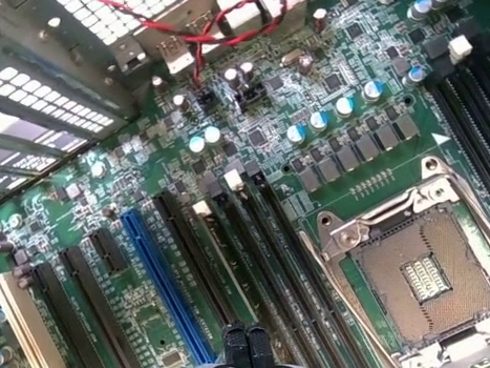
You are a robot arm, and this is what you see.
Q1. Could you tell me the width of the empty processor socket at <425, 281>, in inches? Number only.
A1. 1.9

